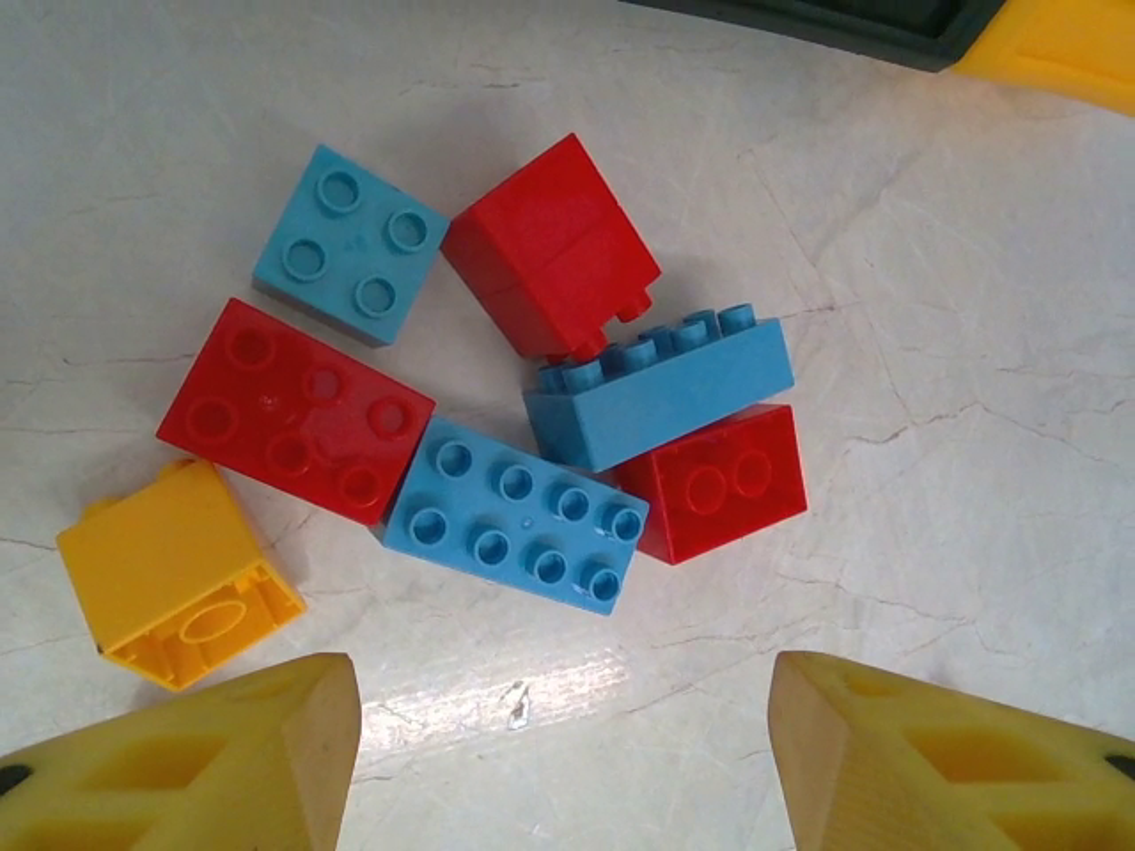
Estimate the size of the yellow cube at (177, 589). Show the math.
Physical size ≈ 4.1 cm
Edge pixels: (120, 500), (224, 661)
Size in pixels = √((224 - 120)² + (661 - 500)²) = 192 px
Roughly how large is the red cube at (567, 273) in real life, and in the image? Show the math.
Physical size ≈ 3.8 cm
Edge pixels: (502, 185), (604, 323)
Size in pixels = √((604 - 502)² + (323 - 185)²) = 172 px
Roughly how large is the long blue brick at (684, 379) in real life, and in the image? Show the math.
Physical size ≈ 6.9 cm
Edge pixels: (535, 433), (784, 343)
Size in pixels = √((784 - 535)² + (433 - 343)²) = 265 px
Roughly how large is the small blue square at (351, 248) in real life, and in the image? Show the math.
Physical size ≈ 3.2 cm
Edge pixels: (282, 213), (421, 284)
Size in pixels = √((421 - 282)² + (284 - 213)²) = 156 px
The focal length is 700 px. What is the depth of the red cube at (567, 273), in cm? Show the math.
Depth = focal length · physical size / size in pixels = 700 · 3.8 / 172 = 15.5 cm
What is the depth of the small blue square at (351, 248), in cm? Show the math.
Depth = focal length · physical size / size in pixels = 700 · 3.2 / 156 = 14.4 cm
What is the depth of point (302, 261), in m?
0.145
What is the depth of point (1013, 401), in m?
0.274
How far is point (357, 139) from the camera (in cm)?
16.5
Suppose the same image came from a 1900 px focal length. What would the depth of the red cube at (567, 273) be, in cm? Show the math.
Depth = focal length · physical size / size in pixels = 1900 · 3.8 / 172 = 42.0 cm
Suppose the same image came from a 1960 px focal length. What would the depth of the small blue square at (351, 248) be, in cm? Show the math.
Depth = focal length · physical size / size in pixels = 1960 · 3.2 / 156 = 40.2 cm
